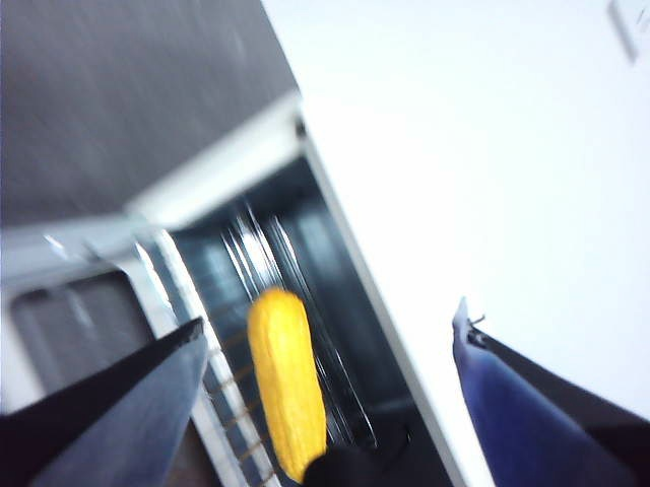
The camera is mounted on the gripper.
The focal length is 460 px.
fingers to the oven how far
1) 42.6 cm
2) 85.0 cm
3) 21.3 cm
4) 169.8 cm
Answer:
3
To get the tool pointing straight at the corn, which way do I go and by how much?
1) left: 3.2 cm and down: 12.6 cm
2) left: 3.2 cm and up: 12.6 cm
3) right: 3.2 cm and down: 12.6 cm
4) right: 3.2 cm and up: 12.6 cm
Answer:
1
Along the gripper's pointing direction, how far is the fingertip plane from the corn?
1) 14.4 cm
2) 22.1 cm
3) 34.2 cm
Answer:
1
